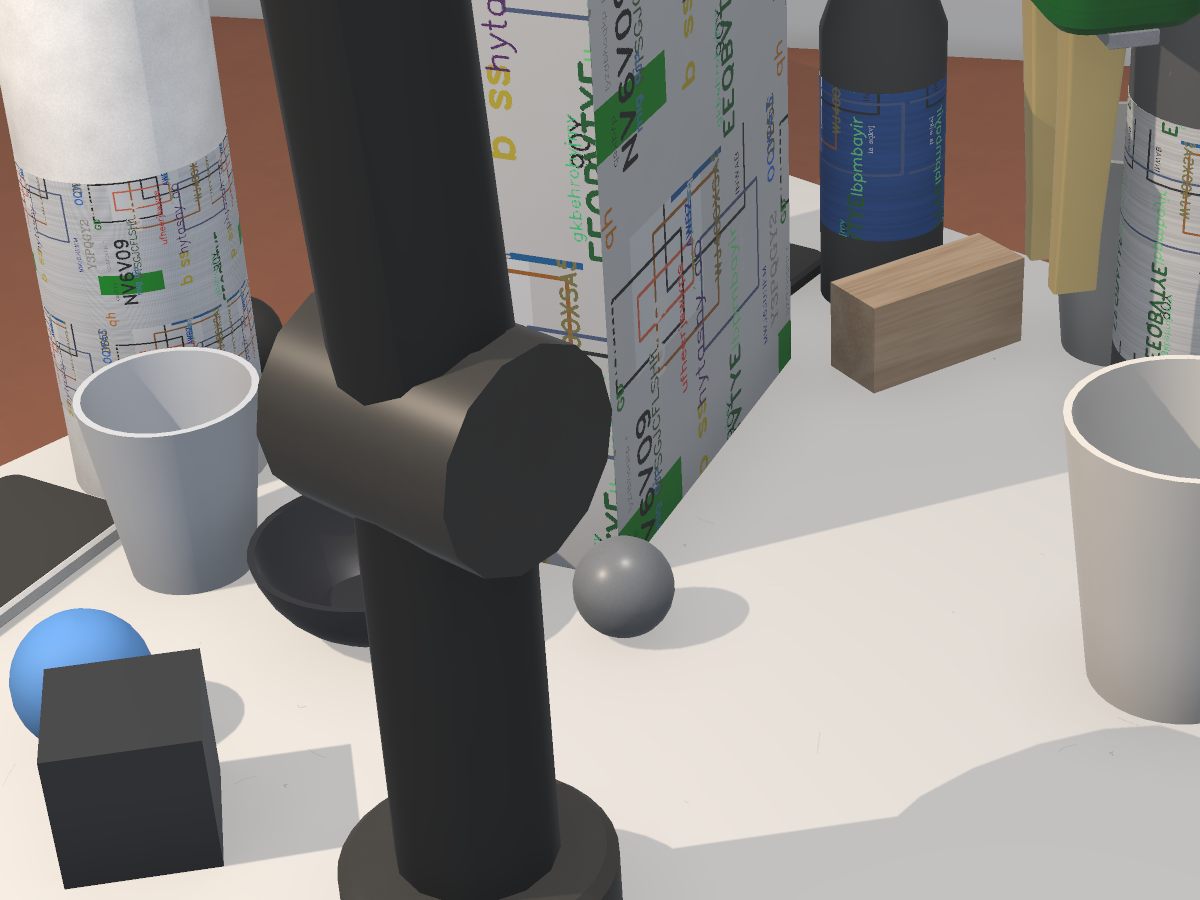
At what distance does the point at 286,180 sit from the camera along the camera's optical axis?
309.8 centimetres

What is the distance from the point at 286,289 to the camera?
281.8 centimetres

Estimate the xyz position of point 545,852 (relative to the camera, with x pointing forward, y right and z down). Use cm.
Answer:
(74.7, -1.7, 12.8)

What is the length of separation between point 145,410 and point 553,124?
232 mm

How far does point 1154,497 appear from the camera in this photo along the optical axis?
31.42 inches

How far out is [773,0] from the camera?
3.299ft

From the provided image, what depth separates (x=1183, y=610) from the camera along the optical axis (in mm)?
823

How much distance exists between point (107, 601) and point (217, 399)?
0.095 m

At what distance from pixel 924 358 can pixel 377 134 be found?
527 millimetres

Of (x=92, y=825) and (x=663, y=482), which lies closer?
(x=92, y=825)

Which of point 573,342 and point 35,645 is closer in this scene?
point 35,645

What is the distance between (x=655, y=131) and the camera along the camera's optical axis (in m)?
0.910

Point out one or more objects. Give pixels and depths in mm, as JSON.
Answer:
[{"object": "cube", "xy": [130, 768], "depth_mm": 789}, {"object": "cup", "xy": [178, 475], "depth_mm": 926}]

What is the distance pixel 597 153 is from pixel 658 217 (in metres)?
0.071

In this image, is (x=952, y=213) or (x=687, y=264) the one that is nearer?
(x=687, y=264)

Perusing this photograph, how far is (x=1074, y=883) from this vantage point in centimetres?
78.6

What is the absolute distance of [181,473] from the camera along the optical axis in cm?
92.6

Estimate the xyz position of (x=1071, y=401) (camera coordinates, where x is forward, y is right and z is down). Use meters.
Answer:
(0.840, 0.169, -0.017)
